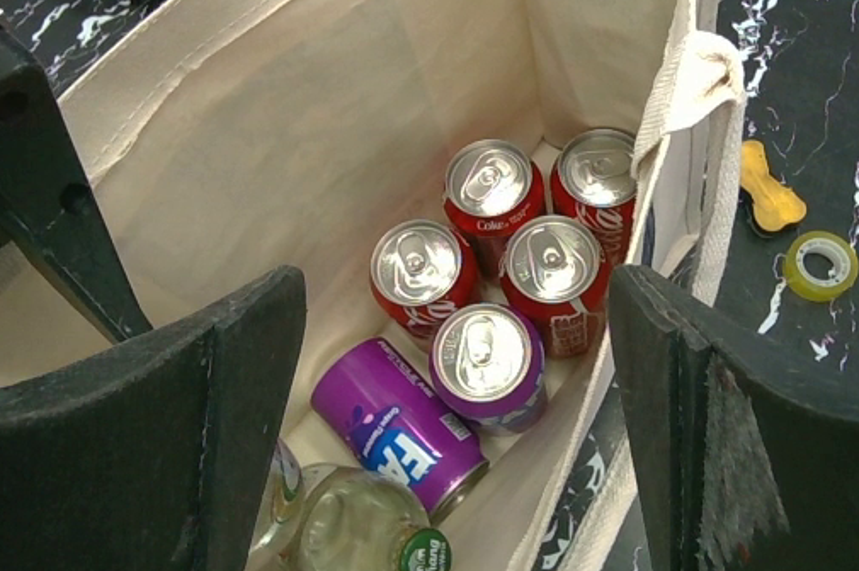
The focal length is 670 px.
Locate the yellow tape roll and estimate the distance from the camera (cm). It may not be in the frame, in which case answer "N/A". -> column 819, row 264, 47.6 centimeters
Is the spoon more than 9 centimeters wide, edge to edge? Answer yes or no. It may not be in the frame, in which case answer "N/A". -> N/A
